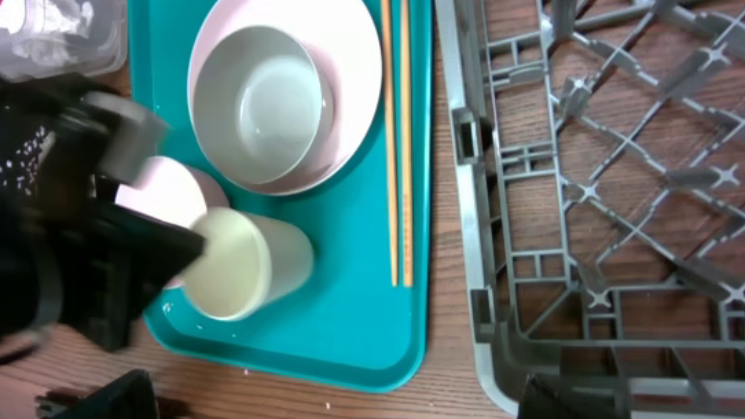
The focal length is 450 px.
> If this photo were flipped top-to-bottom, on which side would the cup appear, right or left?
Left
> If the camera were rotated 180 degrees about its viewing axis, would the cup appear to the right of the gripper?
Yes
